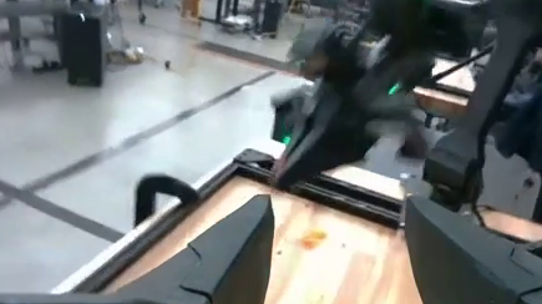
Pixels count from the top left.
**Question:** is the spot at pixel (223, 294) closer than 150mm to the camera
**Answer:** yes

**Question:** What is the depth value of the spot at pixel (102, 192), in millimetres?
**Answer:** 2139

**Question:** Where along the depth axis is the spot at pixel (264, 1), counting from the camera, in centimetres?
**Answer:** 564.0

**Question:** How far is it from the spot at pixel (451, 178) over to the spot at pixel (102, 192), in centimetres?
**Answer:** 191.9

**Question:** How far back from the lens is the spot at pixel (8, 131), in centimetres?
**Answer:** 255.9

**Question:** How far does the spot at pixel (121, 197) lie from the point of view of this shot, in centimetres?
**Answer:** 211.6

